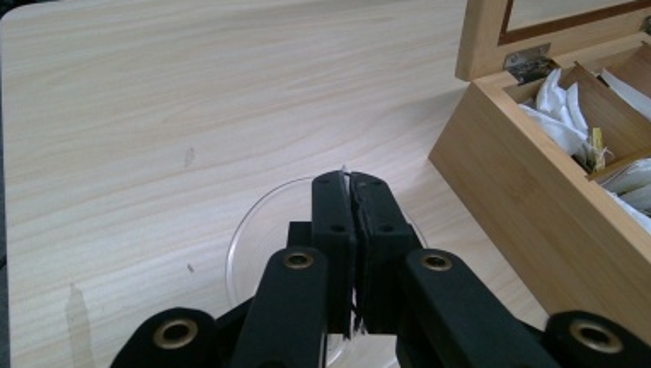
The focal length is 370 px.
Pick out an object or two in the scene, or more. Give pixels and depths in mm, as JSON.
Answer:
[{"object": "box wall", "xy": [506, 161], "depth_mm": 217}]

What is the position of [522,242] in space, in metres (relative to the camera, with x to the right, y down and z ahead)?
(0.118, 0.035, 0.225)

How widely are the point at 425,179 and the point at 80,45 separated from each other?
1.006 ft

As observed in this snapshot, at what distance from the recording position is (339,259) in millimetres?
84

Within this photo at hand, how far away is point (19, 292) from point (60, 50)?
210 mm

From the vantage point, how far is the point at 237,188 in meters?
0.247

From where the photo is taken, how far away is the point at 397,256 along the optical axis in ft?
0.270

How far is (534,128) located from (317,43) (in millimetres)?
214

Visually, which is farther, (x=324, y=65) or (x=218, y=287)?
(x=324, y=65)

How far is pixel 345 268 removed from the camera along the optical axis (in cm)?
8.4

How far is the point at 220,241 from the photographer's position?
22.5 centimetres

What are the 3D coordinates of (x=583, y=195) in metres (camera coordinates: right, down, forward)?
(0.125, 0.005, 0.182)

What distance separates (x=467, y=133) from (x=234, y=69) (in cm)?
19.6

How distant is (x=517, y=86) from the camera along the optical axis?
0.743 ft

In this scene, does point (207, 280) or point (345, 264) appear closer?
point (345, 264)

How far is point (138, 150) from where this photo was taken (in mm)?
255

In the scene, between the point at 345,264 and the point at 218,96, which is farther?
the point at 218,96

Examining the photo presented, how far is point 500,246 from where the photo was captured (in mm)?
242
